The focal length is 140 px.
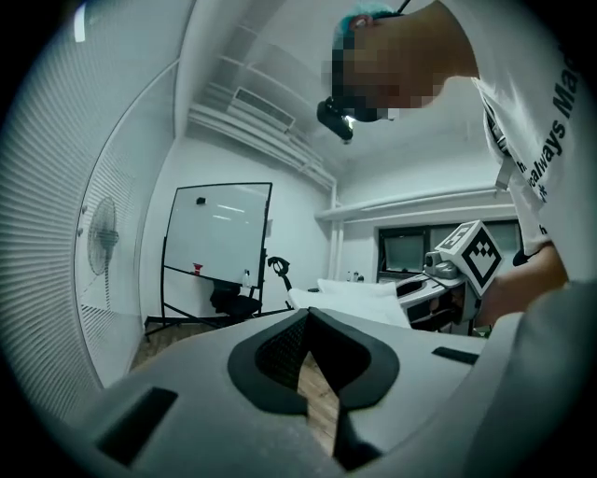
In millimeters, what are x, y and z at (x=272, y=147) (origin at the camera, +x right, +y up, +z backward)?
(-482, 1454, -1997)

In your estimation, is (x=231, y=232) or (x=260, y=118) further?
(x=260, y=118)

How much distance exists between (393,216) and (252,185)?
7.596 feet

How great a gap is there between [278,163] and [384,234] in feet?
8.178

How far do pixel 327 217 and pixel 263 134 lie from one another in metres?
1.951

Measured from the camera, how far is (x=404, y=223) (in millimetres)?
2081

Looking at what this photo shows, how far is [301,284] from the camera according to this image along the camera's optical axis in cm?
272.1

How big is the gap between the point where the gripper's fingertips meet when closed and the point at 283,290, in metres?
2.558

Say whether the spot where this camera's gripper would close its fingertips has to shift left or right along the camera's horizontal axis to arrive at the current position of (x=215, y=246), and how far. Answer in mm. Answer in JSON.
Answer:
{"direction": "left", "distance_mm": 785}

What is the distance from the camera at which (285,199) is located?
258.4cm

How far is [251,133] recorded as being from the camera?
1.723 meters

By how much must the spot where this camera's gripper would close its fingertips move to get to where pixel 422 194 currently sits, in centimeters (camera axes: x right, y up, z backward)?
(154.4, 62.9, -135.7)

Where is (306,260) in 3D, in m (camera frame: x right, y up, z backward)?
(0.070, -0.451, -2.821)

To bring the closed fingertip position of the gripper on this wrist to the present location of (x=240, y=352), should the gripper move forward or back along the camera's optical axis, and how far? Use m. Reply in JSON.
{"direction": "back", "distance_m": 0.054}

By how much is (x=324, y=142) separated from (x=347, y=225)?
1.761 m

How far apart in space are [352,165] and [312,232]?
178.2 centimetres

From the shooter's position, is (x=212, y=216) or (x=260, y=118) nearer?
(x=212, y=216)

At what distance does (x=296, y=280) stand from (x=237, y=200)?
1.932m

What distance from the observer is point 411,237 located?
85.56 inches

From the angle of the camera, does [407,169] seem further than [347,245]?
No

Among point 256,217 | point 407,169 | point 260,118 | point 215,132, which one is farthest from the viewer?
point 407,169

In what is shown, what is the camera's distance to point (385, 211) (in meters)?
2.120

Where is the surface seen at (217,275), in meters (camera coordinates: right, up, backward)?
(-0.734, -0.321, -1.085)

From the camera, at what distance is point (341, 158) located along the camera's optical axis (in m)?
2.754

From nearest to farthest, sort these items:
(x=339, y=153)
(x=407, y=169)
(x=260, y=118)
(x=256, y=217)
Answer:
(x=256, y=217) < (x=260, y=118) < (x=407, y=169) < (x=339, y=153)

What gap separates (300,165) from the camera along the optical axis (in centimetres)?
239.7

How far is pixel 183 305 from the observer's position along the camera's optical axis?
143.8cm
